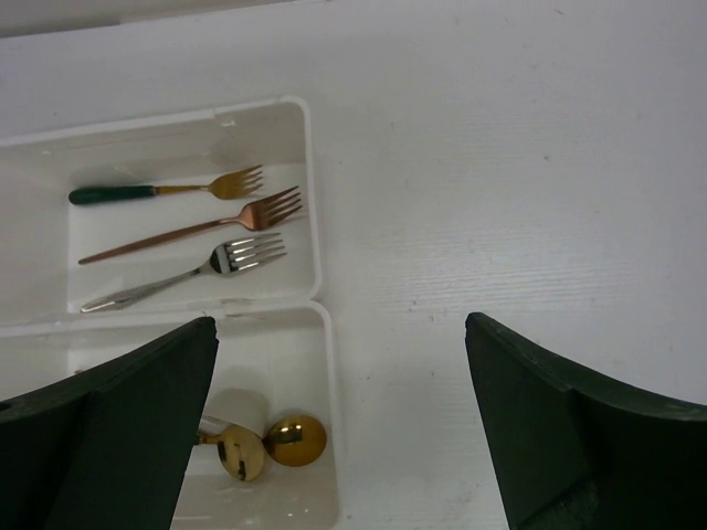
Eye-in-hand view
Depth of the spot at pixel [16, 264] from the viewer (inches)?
13.7
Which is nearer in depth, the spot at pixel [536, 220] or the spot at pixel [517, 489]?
spot at pixel [517, 489]
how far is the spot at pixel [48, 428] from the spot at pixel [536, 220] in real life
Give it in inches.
14.1
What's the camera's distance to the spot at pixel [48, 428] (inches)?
2.7
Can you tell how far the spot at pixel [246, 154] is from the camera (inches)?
14.3
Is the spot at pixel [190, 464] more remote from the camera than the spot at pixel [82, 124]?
nope
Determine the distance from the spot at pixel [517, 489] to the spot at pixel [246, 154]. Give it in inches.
12.8
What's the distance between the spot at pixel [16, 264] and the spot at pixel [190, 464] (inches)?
8.5
